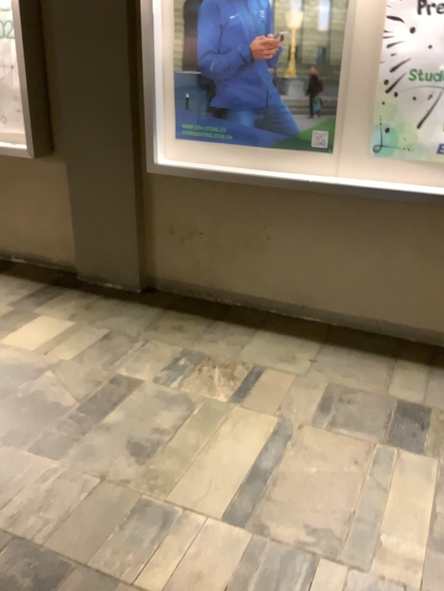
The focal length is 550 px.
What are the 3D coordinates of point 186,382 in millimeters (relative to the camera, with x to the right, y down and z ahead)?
(-153, 381, 2421)

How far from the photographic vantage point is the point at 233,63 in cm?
262

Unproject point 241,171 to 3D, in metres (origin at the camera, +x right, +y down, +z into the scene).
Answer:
(0.09, -0.60, 2.68)

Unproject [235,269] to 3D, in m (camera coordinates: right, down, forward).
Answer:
(0.08, -0.15, 3.09)

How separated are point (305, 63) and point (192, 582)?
213 centimetres

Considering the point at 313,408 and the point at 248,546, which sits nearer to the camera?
the point at 248,546

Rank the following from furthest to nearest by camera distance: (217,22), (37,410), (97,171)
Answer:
(97,171) → (217,22) → (37,410)

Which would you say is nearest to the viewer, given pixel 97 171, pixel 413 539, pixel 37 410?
pixel 413 539

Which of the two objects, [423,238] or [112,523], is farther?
[423,238]

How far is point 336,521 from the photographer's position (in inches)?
66.9

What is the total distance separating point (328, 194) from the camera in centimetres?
272

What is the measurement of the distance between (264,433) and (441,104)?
1.55 m

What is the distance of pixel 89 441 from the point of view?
6.67ft

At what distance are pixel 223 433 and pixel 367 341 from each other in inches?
40.9

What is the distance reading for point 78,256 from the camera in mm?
3415

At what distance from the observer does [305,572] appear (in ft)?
5.02

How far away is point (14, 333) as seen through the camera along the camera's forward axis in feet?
9.16

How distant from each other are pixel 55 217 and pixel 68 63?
37.7 inches

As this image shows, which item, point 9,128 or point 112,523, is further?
point 9,128

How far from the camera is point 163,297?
128 inches

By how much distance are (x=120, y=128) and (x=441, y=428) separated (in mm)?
2147

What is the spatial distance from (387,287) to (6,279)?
2.28m

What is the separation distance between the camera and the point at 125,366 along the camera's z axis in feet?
8.30
